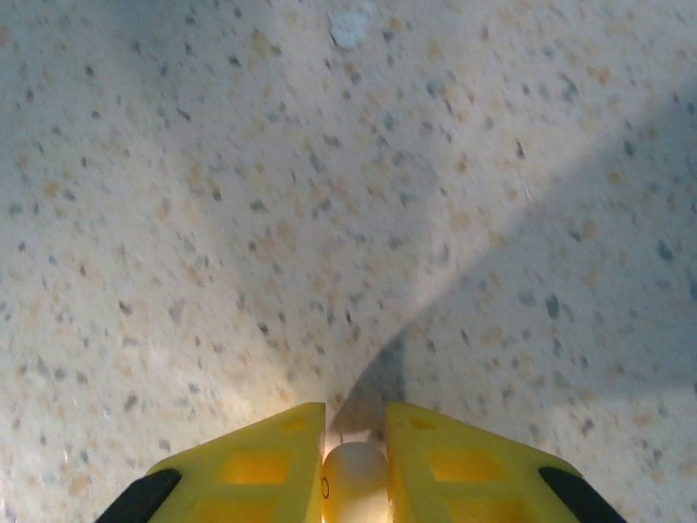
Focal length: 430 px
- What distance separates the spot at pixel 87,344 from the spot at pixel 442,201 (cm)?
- 8.5 cm.
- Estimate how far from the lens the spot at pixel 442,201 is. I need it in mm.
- 90 mm.
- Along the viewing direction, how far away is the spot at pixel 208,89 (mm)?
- 88 mm.
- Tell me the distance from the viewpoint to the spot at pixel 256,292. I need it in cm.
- 9.3 cm.
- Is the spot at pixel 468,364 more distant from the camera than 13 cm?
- No.
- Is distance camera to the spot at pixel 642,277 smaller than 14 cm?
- Yes.
